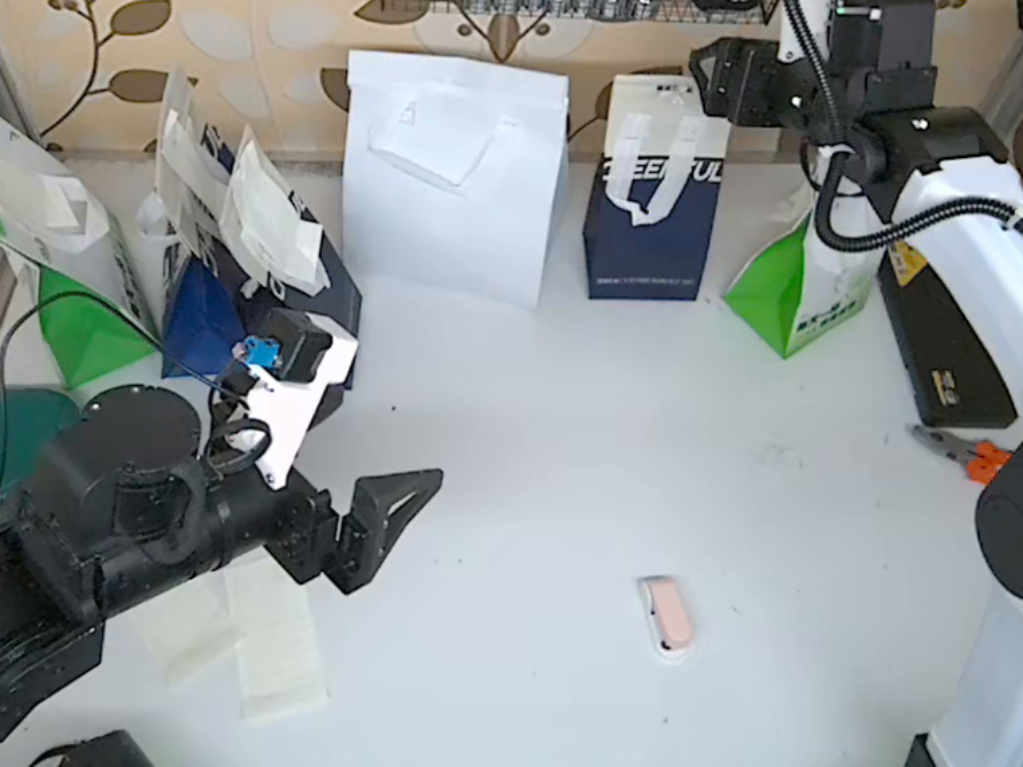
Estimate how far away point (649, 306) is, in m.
1.080
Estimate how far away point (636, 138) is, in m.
0.968
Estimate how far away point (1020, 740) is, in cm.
59.7
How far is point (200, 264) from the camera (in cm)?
90.1
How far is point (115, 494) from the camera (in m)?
0.445
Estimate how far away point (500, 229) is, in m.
1.017
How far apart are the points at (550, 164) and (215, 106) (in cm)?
44.4
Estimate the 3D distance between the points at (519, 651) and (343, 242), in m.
0.471
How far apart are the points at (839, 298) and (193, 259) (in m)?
0.647
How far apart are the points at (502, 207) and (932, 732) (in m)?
0.571
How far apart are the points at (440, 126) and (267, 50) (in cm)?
26.6
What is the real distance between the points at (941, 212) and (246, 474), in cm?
43.3
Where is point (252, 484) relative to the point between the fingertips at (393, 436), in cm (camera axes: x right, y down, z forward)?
-7.2, 1.0, -9.2
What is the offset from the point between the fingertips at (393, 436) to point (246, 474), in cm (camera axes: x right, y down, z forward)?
-7.6, 0.4, -9.1
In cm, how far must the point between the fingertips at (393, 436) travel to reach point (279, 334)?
14.4
